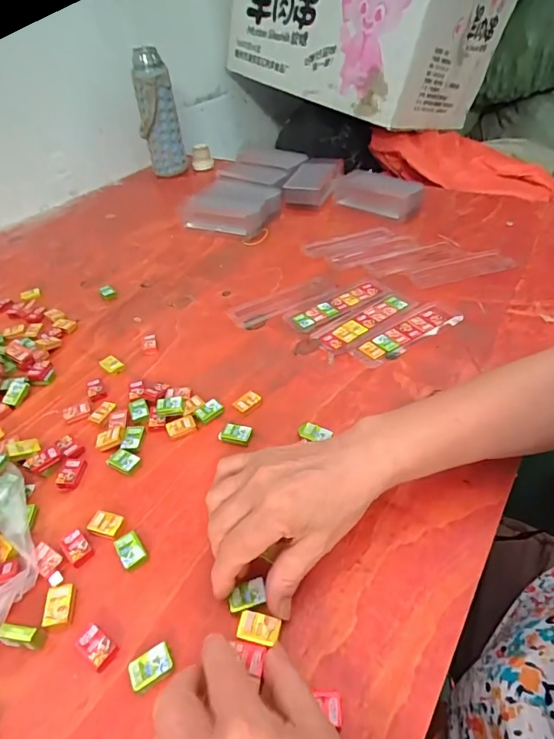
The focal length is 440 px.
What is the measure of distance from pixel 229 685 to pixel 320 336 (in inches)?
13.31

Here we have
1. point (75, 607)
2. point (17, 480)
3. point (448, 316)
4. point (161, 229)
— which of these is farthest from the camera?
point (161, 229)

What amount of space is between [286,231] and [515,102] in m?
0.855

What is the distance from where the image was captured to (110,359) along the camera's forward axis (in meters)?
0.483

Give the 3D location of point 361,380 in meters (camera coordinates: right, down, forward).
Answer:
(0.085, 0.011, 0.436)

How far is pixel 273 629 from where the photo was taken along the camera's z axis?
273 millimetres

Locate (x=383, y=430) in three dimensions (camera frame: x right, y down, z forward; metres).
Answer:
(0.074, 0.042, 0.303)

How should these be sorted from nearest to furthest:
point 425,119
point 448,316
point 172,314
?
point 448,316, point 172,314, point 425,119

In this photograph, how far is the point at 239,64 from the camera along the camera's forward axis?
100.8 centimetres

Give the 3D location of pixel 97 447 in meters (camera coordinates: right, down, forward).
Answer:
(-0.161, 0.070, 0.392)

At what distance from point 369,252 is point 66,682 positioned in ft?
1.810

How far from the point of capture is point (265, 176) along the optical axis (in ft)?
2.478

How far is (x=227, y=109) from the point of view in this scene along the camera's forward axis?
110.8 cm

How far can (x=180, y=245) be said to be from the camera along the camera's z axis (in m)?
0.676

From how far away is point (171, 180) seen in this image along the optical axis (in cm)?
90.0

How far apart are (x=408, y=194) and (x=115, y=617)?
0.636m

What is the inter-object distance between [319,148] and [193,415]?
2.738 feet

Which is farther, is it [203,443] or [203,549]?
[203,443]

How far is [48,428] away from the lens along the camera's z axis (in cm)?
42.4

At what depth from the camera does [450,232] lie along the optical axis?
0.635m

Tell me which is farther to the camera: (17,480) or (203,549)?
(17,480)

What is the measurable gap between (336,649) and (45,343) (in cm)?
43.3

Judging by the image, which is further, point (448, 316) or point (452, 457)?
point (448, 316)
